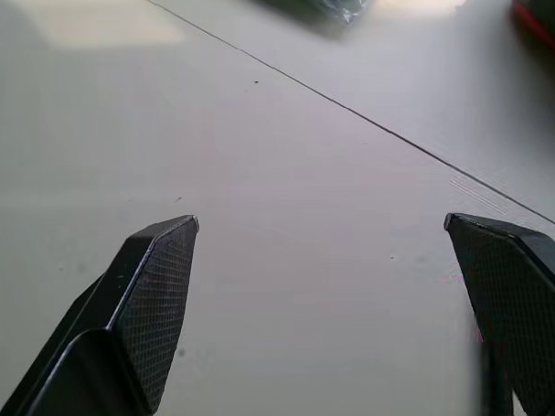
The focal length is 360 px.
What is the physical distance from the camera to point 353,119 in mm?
257

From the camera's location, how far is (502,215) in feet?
0.670

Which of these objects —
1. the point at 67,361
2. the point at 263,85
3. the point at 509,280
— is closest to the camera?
the point at 67,361

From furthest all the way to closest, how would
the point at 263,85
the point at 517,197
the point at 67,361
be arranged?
1. the point at 263,85
2. the point at 517,197
3. the point at 67,361

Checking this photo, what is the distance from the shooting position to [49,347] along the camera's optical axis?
0.177ft

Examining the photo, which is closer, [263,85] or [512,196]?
[512,196]

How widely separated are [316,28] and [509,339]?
0.307 meters

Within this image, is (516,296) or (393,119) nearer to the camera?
(516,296)

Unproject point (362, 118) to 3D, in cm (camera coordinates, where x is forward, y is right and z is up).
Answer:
(25.7, 6.0, 6.3)

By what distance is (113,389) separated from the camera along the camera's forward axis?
61 mm

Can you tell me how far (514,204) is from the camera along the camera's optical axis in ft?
0.682

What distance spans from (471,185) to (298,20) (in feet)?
0.702

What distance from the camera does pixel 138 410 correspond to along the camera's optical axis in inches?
2.57

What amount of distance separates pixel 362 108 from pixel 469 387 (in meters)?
0.187

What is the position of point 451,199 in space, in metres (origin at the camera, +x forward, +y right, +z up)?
(0.213, 0.102, 0.005)

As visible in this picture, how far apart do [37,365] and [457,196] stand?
218 millimetres

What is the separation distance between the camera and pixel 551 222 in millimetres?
199

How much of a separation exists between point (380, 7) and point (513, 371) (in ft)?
1.114

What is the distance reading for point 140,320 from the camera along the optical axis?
2.50 inches

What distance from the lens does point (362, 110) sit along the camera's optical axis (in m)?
0.261

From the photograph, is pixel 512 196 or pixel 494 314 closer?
pixel 494 314

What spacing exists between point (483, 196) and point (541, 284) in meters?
0.167

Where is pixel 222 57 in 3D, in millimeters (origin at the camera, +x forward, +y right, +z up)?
(308, -47, 130)
